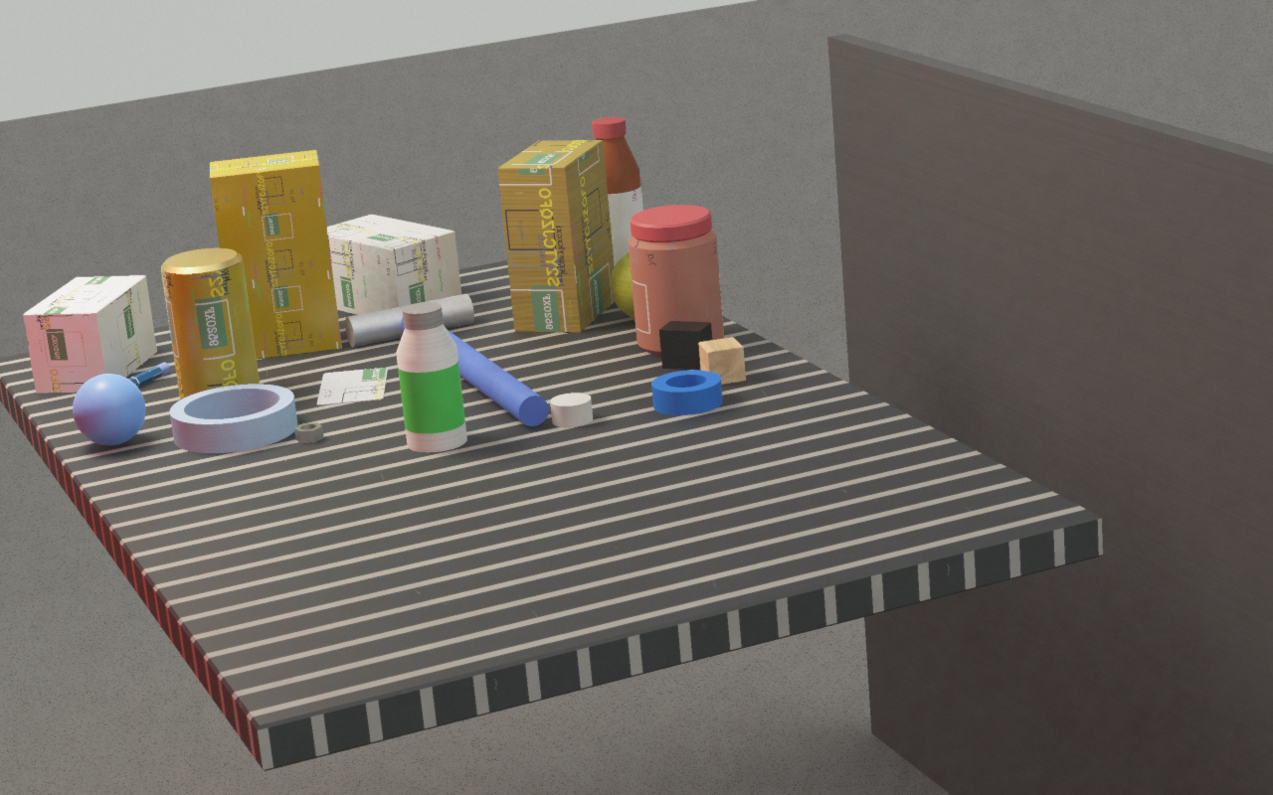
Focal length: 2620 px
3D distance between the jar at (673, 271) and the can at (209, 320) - 0.4 meters
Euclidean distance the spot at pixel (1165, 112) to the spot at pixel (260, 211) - 3.7 meters
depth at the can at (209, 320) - 2.1 meters
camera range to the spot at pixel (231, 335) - 2.1 meters
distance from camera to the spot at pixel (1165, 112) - 5.6 meters
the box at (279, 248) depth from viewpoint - 2.2 meters
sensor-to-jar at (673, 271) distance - 2.1 meters
